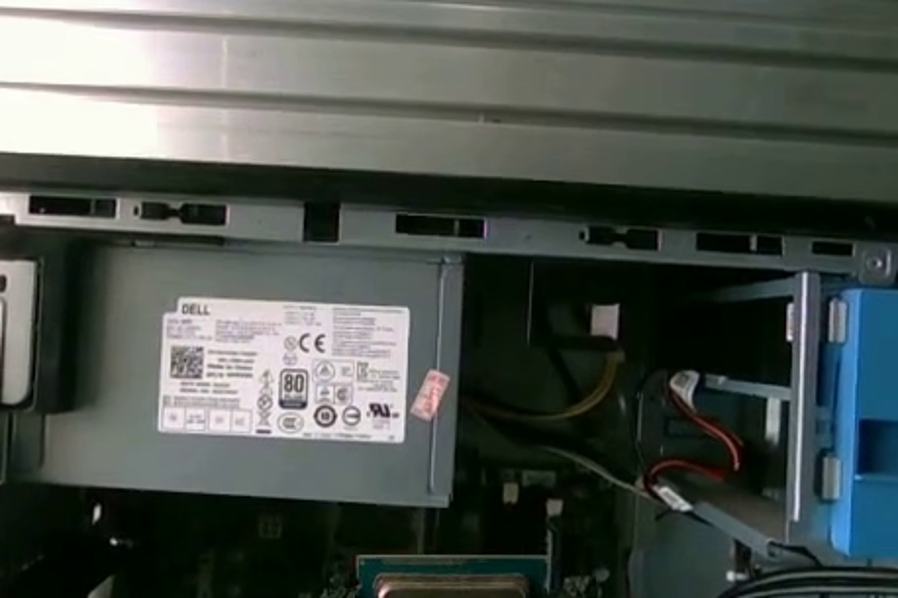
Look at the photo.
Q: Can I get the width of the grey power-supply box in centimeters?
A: 8 cm
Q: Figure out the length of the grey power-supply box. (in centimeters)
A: 12 cm
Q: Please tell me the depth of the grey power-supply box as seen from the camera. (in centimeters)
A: 24 cm
